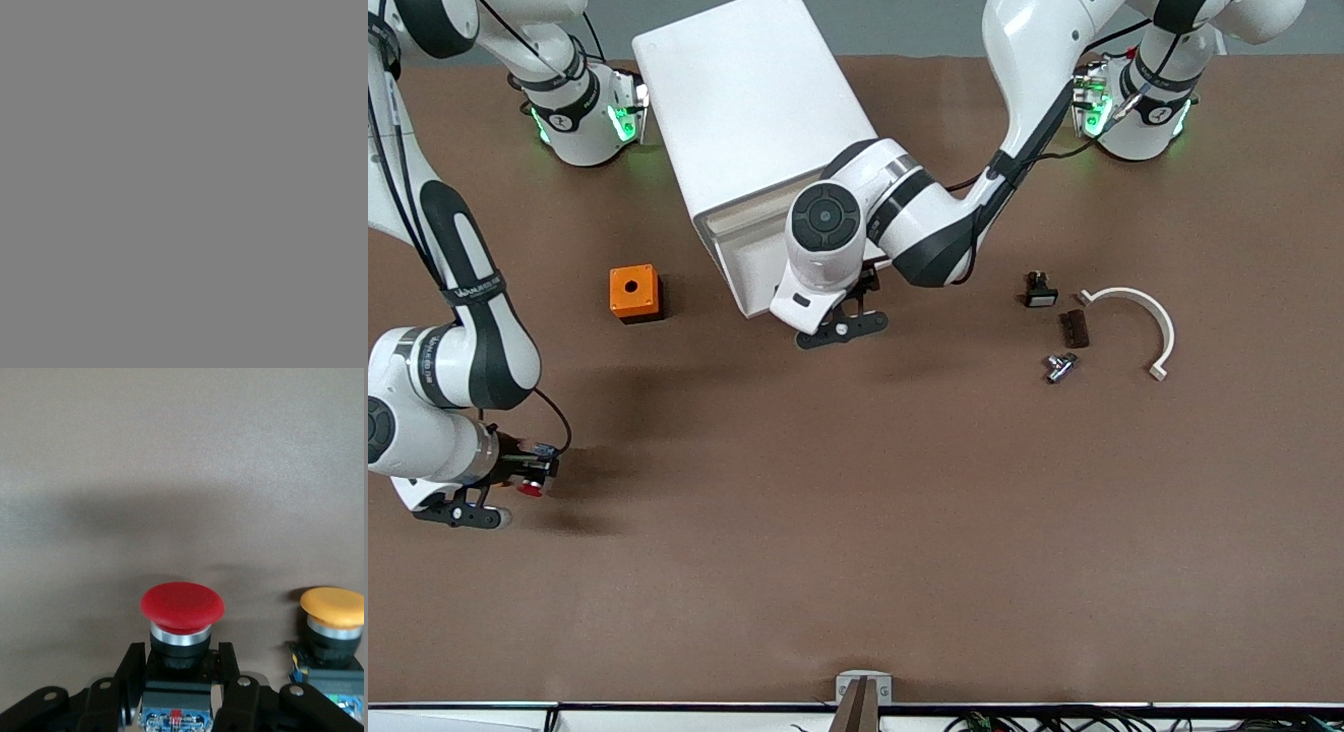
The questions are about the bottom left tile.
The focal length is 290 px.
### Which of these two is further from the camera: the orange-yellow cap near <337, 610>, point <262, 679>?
point <262, 679>

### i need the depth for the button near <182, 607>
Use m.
around 0.139 metres

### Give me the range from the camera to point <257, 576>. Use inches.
around 7.1 inches

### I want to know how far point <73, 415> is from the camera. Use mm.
around 167 millimetres

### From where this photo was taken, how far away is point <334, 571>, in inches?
around 6.9 inches

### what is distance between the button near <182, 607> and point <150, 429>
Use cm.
around 10.0 centimetres

